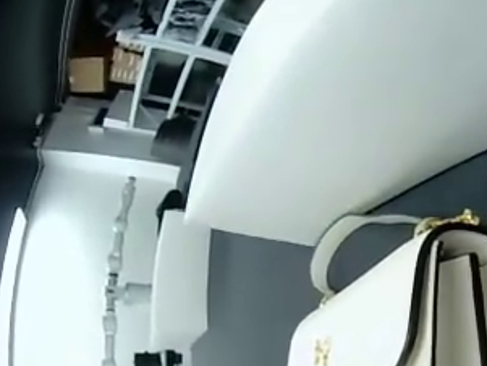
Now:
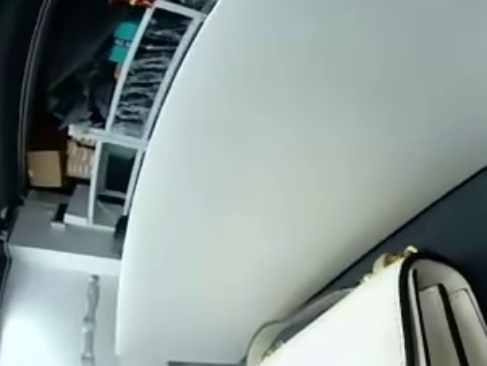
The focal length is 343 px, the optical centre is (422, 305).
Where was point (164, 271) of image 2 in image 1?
[285, 118]
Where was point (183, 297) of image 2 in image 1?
[292, 154]
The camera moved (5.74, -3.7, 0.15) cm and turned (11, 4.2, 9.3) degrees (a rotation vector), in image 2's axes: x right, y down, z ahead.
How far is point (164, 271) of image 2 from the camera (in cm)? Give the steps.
Same point in image 1: (285, 118)
Lens distortion: too large to triangulate
Estimated depth ≈ 16.7 cm
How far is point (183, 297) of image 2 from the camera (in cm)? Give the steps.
Same point in image 1: (292, 154)
Lens distortion: too large to triangulate
Estimated depth ≈ 19.6 cm
